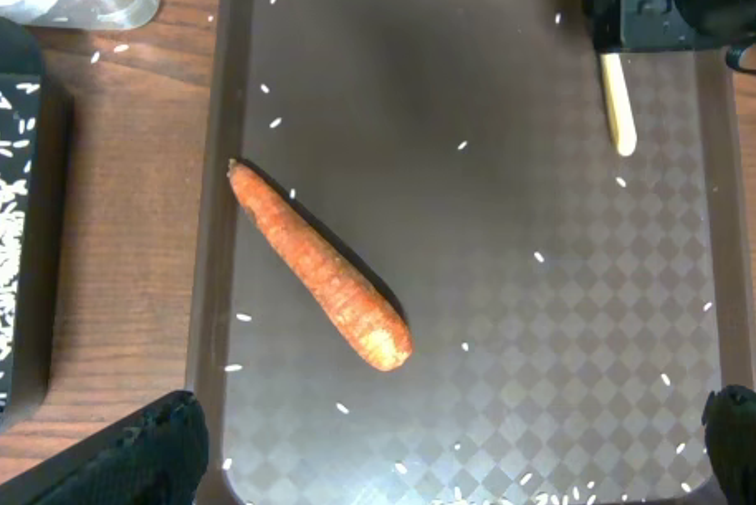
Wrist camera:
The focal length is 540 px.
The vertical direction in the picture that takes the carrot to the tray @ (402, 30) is up.
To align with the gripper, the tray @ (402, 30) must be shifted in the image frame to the right.
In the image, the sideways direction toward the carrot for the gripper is left.
